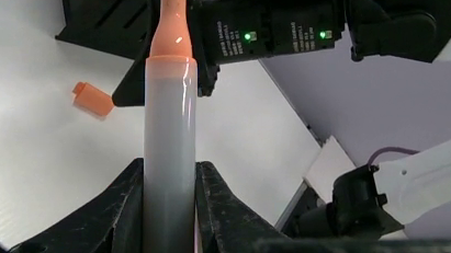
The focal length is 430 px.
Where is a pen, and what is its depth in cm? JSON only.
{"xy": [169, 148], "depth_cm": 11.7}
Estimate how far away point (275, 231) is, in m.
0.084
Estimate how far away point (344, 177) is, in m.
0.553
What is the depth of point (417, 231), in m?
0.825
